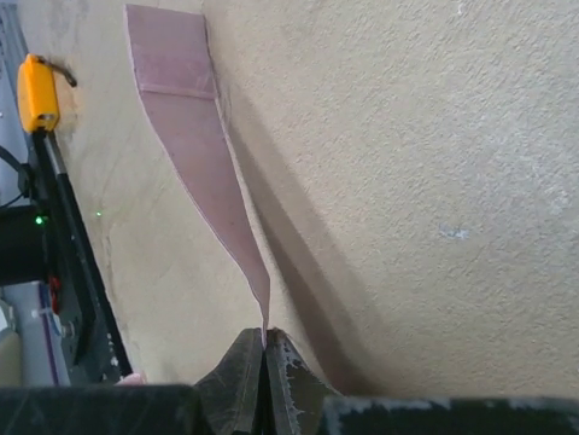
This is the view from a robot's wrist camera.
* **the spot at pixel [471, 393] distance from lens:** 112mm.
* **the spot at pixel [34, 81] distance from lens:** 404mm.
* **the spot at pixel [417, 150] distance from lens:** 117mm.
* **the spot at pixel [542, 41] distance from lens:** 91mm.
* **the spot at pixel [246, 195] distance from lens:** 180mm.
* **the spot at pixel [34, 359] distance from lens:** 611mm.
